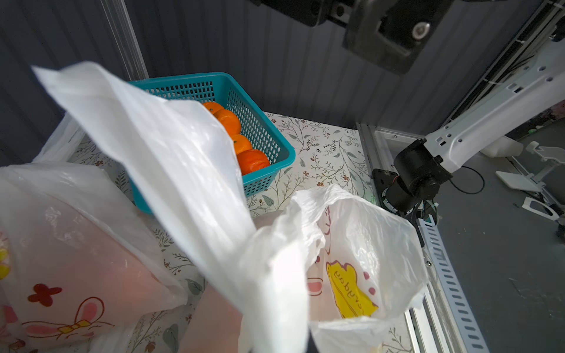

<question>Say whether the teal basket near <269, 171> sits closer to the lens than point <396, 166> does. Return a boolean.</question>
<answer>True</answer>
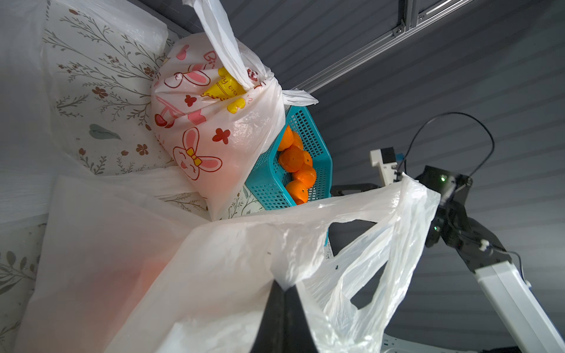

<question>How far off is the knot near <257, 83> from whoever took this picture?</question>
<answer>29.8 centimeters</answer>
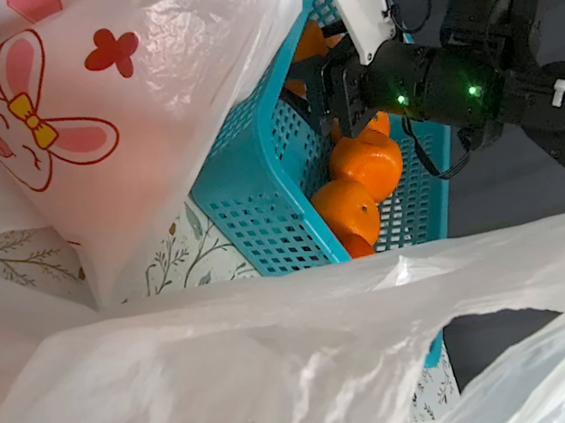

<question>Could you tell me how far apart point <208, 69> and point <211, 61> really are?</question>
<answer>0.4 centimeters</answer>
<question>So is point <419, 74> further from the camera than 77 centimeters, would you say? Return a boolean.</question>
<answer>False</answer>
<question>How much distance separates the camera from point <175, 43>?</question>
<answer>27.8 centimeters</answer>
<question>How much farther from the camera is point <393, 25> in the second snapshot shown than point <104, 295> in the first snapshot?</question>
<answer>40.8 centimeters</answer>
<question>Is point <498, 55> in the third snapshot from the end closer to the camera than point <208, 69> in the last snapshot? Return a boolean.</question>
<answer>False</answer>
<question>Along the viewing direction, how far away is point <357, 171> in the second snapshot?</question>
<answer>73.9 centimeters</answer>
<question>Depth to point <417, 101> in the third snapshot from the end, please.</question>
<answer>60.8 centimeters</answer>
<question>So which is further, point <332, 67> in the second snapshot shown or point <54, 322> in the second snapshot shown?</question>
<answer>Point <332, 67> in the second snapshot shown</answer>
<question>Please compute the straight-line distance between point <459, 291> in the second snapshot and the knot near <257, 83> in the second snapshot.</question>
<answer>80.4 centimeters</answer>
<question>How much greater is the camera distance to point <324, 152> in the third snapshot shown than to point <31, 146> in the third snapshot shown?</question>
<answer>34.3 centimeters</answer>
